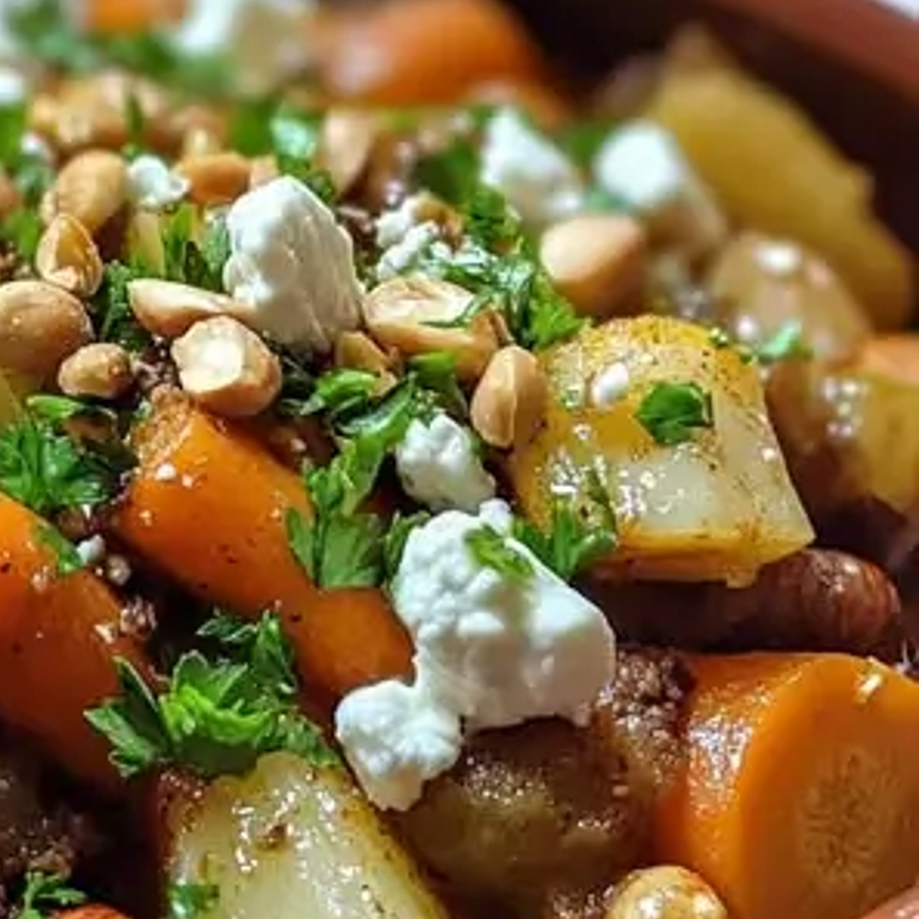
breadth of the crumbled goat cheese at pixel [471, 654]: 2.7 cm
the chopped parsley at pixel [211, 710] depth: 38.7 cm
depth reading for the crumbled goat cheese at pixel [471, 654]: 38.5 cm
